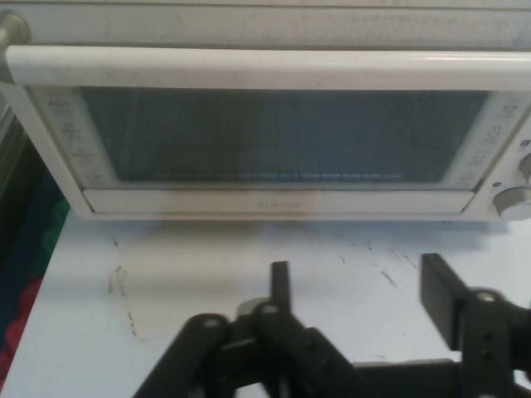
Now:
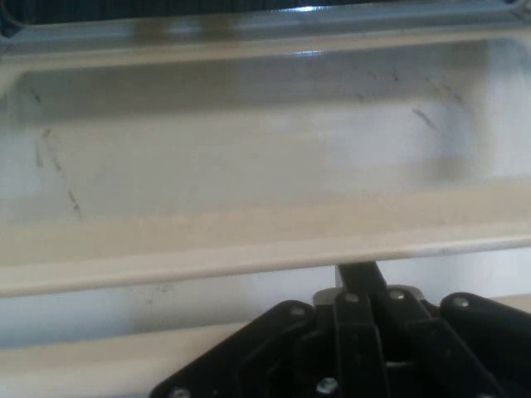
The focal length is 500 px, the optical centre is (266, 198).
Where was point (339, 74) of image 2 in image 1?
[329, 241]
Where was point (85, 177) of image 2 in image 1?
[141, 302]
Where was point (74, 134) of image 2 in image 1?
[137, 270]
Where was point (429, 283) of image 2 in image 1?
out of view
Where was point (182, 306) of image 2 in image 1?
out of view
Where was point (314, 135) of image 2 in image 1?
[308, 284]
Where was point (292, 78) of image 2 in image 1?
[295, 241]
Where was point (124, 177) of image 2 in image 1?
[169, 304]
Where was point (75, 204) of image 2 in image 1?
[131, 321]
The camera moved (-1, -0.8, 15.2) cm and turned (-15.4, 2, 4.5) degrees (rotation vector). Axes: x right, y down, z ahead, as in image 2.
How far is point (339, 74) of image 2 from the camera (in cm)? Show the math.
In image 1: (329, 241)
Lens distortion: small
With the camera's turn undone = (329, 241) rotated by (15.4, -2, -4.5) degrees = (310, 101)
Disparity in x = 310 - 339 = -29 px
Pixels from centre = 310 - 266 = 44 px
Depth = (focal length * move right - pixels from centre * move ahead) / disparity = (500 * (-1) - 44 * 15.2) / (-29) = (-500 - 668.8) / (-29) = -1168.8 / (-29) = 40.3 cm
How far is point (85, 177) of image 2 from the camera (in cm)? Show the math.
In image 1: (141, 302)
Lens distortion: small
With the camera's turn undone = (141, 302) rotated by (15.4, -2, -4.5) degrees = (128, 177)
Disparity in x = 128 - 85 = 43 px
Pixels from centre = 128 - 266 = -138 px
Depth = (focal length * move right - pixels from centre * move ahead) / disparity = (500 * (-1) - (-138) * 15.2) / 43 = (-500 - (-2097.6)) / 43 = 1597.6 / 43 = 37.2 cm
